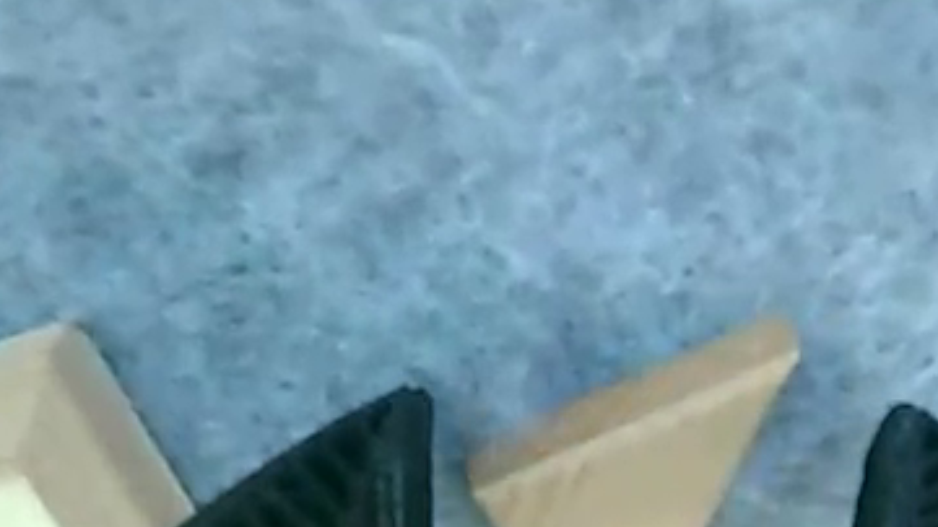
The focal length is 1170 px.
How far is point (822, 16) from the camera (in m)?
0.107
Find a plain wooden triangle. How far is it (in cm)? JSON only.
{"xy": [637, 481], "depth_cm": 11.9}
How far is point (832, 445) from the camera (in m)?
0.125
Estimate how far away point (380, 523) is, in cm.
11.0
